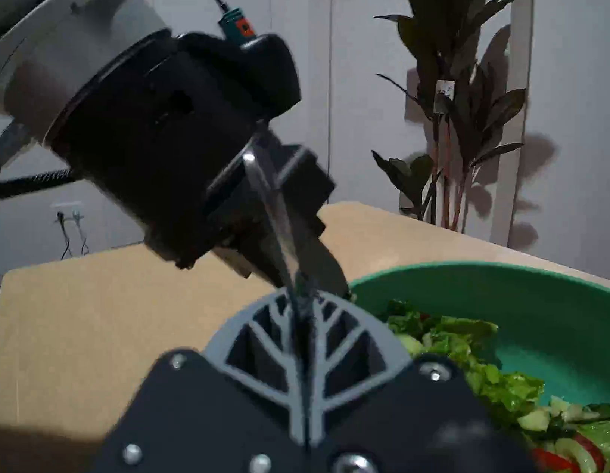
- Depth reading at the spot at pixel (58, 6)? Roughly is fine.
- 0.1 m
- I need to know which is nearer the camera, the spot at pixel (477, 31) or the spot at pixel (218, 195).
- The spot at pixel (218, 195)
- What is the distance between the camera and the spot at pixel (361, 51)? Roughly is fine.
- 2.0 m
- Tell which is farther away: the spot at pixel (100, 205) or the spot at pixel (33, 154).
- The spot at pixel (100, 205)
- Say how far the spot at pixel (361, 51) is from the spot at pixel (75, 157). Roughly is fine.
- 2.2 m
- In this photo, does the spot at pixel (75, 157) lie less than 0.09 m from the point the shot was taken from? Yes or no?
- No
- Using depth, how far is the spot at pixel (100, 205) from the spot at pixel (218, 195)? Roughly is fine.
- 2.3 m
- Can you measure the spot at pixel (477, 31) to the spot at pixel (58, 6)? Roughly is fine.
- 1.6 m
